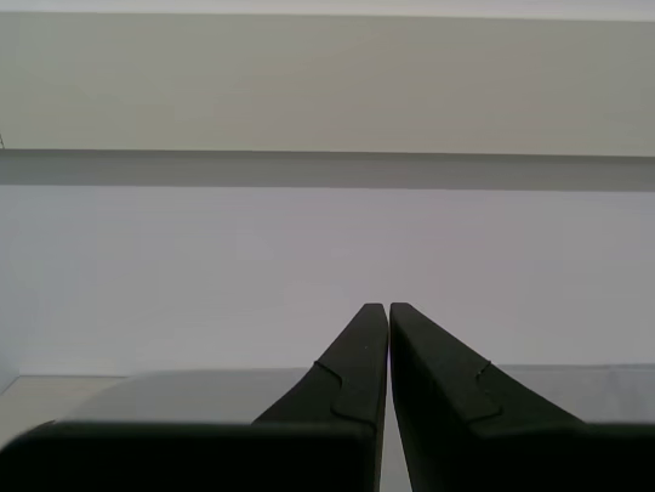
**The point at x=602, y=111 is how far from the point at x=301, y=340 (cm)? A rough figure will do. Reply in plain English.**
They're about 40 centimeters apart.

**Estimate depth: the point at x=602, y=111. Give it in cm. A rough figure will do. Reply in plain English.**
It's roughly 42 centimeters from the lens.

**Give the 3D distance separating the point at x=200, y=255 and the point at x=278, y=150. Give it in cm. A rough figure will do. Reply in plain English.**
Around 17 centimeters.

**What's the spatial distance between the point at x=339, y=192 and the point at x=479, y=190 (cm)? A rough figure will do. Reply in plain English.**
Best guess: 15 centimeters.

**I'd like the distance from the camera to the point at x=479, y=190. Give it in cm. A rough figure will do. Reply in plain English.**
It's 50 centimeters away.

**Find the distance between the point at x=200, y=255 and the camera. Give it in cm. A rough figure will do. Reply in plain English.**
It's about 54 centimeters away.

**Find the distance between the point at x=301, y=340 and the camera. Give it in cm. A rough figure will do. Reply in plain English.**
58 centimeters from the camera.

